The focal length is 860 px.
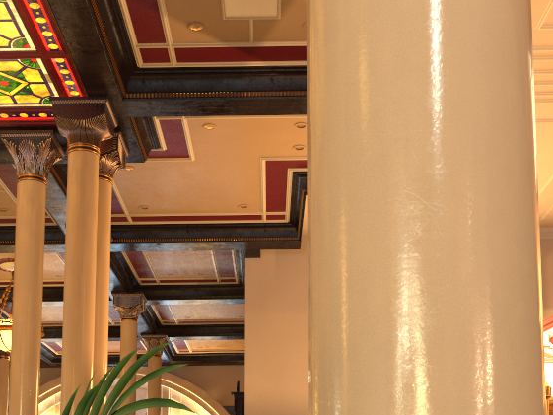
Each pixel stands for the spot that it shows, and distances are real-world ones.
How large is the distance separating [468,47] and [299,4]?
8.16 m

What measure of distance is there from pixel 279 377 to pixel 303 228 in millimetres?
2701

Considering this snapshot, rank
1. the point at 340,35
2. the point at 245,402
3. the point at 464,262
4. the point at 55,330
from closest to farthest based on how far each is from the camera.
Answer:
the point at 464,262 → the point at 340,35 → the point at 245,402 → the point at 55,330

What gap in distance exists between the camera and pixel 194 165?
42.1 feet

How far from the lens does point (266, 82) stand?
34.1 ft

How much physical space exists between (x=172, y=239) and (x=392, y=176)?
14052 mm

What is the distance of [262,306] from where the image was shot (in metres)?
15.7

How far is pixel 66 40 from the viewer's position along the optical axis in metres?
9.21

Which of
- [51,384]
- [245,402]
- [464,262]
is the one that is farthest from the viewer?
[51,384]

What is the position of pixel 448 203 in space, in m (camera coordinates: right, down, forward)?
(0.23, 0.00, 1.20)

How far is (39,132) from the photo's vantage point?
1101cm

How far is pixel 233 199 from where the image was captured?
14.1m

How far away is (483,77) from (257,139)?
35.6ft

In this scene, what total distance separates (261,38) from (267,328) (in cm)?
692

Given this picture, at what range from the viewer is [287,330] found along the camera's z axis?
15.5 meters

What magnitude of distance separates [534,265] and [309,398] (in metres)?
0.38

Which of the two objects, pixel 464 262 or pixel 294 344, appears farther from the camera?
pixel 294 344

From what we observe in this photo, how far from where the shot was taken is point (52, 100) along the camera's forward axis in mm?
10239

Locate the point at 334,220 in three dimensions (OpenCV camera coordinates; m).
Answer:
(0.08, 0.02, 1.26)

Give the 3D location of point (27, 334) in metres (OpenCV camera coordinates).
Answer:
(-3.00, 1.51, 10.29)

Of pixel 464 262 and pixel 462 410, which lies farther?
pixel 464 262

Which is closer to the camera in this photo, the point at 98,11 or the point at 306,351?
the point at 98,11

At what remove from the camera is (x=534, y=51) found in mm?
10383
